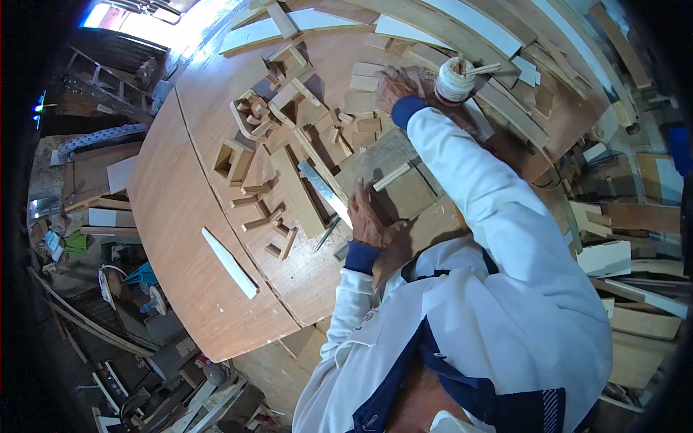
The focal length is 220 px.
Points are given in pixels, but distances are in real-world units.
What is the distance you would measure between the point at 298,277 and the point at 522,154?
2.277 feet

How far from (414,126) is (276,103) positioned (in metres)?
0.36

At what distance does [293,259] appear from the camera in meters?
0.60

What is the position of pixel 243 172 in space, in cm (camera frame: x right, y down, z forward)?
(-33.7, -15.2, 57.8)

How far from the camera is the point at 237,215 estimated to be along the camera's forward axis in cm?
62.7

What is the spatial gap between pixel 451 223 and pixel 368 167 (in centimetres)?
23.8

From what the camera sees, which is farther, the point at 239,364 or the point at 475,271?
the point at 239,364

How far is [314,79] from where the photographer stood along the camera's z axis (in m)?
0.51

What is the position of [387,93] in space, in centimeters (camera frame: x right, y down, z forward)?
(5.3, -24.3, 36.0)

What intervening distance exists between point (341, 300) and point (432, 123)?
370 mm

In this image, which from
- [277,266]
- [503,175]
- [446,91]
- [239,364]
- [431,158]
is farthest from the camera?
[239,364]

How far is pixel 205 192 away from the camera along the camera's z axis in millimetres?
644

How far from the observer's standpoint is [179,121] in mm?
640

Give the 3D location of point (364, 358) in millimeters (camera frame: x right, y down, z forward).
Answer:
(7, 163, 234)

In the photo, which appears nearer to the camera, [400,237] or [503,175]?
[503,175]

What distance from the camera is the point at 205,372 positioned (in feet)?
5.32

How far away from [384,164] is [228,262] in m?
0.59

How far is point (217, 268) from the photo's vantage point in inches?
26.65

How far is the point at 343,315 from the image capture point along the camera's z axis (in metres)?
0.40

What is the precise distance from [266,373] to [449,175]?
2.35 meters

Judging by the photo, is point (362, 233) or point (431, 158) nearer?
point (431, 158)

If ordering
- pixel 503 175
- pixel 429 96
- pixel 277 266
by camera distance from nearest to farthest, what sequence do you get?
pixel 503 175 → pixel 429 96 → pixel 277 266

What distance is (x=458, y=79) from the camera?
32.7cm
